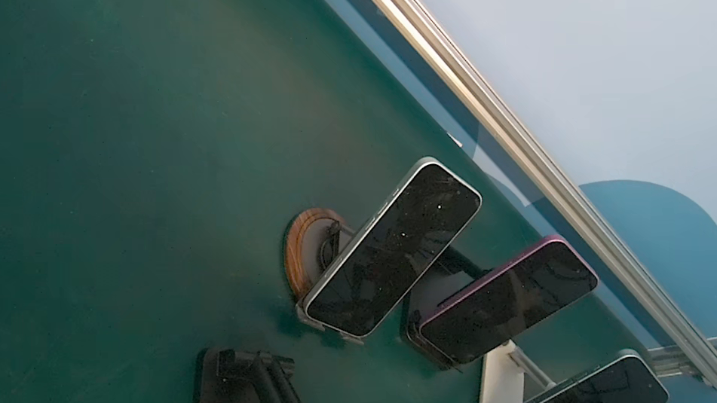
camera-to-phone @ (430, 207) distance - 35.5 cm
the phone @ (430, 207) tip-to-tip length - 14.5 cm
